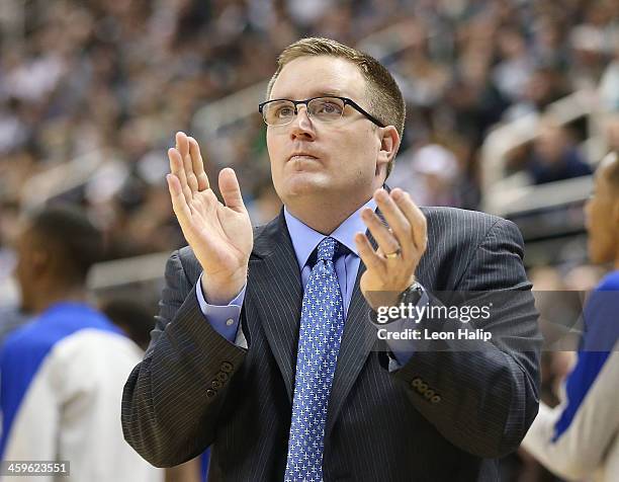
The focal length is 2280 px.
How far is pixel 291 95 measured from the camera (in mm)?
5137

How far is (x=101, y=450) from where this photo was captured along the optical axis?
7211 mm

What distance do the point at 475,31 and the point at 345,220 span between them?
16.3 metres

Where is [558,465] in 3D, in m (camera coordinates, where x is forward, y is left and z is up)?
(6.30, -0.69, -0.62)

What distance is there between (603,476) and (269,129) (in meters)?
1.61

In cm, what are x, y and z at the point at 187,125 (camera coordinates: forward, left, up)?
(2514, 134, 127)

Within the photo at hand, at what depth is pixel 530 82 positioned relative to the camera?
1873cm

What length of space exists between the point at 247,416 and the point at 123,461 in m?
2.57

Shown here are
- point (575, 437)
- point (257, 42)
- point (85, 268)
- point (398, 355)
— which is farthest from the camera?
point (257, 42)

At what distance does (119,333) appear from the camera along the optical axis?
309 inches

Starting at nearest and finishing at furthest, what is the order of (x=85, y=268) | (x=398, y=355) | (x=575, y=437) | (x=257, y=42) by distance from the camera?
(x=398, y=355) < (x=575, y=437) < (x=85, y=268) < (x=257, y=42)

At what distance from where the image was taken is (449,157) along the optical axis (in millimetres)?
18109

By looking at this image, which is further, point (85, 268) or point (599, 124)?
point (599, 124)

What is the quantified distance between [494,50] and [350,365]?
53.8 feet

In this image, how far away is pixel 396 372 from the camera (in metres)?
4.33

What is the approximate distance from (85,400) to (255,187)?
10435 millimetres

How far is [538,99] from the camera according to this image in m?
18.5

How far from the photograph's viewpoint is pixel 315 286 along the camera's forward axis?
498 cm

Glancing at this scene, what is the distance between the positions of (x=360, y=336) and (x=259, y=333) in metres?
0.29

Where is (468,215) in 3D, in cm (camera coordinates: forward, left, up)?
(501, -35, 6)

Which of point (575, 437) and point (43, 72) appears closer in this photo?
point (575, 437)

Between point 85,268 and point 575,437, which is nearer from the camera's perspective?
point 575,437

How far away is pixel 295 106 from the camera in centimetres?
513
